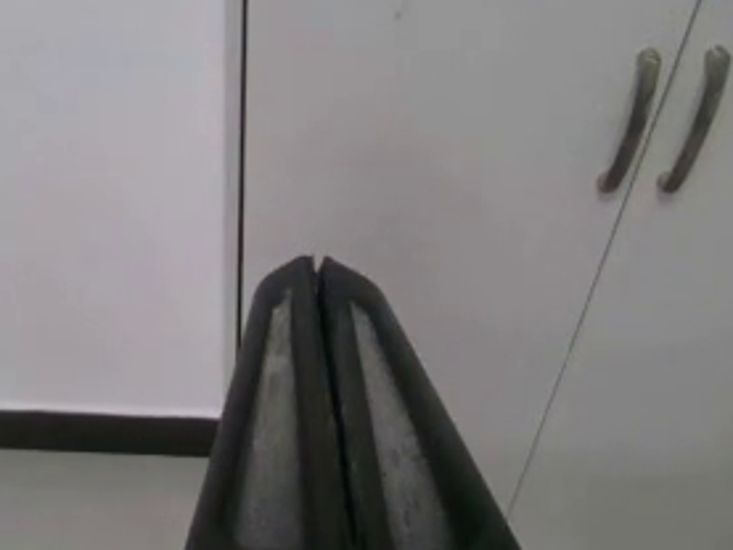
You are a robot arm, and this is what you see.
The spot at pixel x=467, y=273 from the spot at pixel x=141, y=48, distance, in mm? About 337 mm apart.
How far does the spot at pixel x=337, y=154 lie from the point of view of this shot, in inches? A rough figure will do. Maybe 19 in.
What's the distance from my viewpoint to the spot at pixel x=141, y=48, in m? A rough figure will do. 0.70 m or so.
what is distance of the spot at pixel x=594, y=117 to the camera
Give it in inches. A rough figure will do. The depth is 19 in.
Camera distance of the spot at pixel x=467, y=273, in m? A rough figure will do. About 0.55 m.
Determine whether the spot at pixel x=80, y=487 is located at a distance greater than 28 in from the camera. yes
